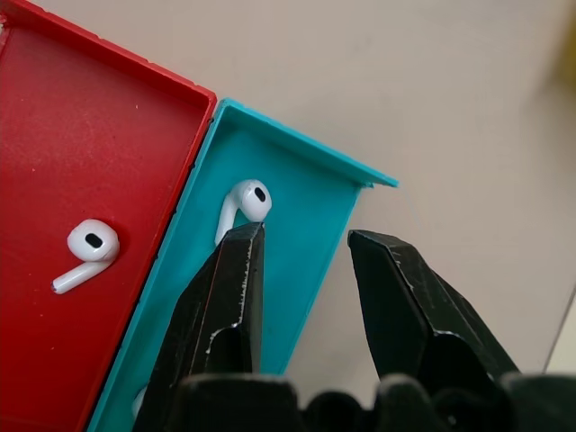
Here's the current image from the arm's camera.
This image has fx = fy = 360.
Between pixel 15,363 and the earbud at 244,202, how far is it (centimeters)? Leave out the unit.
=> 10.7
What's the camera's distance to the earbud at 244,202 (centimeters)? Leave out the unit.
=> 13.4
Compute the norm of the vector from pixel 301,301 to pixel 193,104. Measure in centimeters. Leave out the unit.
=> 9.3
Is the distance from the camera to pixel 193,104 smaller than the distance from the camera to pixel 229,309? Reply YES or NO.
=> NO
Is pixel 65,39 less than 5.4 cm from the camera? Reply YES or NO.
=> NO
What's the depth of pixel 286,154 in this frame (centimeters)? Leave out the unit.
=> 14.7
